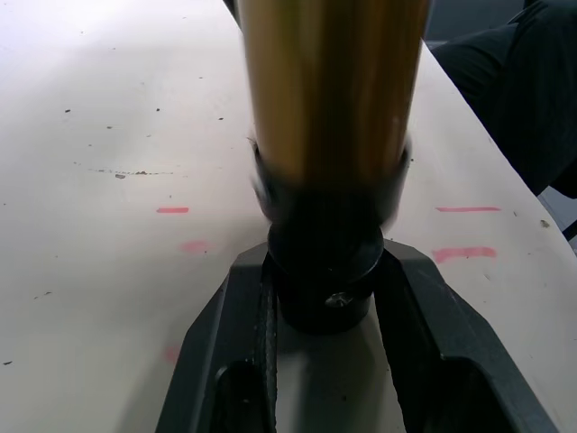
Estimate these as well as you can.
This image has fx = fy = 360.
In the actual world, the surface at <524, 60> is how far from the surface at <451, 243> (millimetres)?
Roughly 559 mm

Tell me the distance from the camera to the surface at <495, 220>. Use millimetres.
Roughly 120 mm

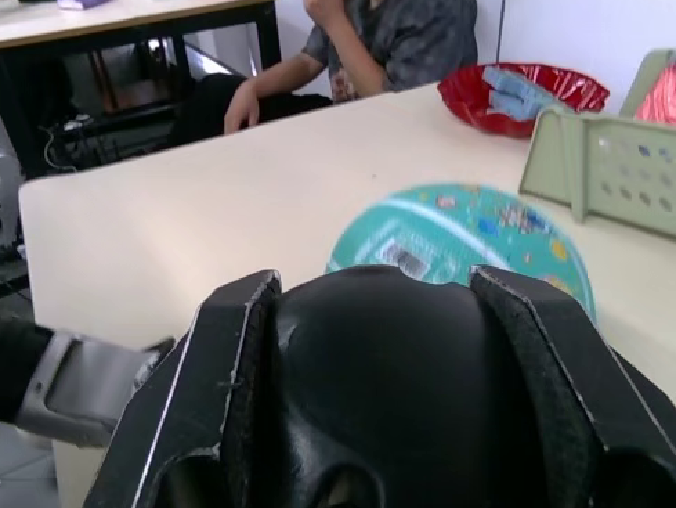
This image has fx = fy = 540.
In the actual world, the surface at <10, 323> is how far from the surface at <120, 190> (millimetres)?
Roughly 429 mm

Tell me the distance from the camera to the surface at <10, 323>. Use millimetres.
Roughly 307 mm

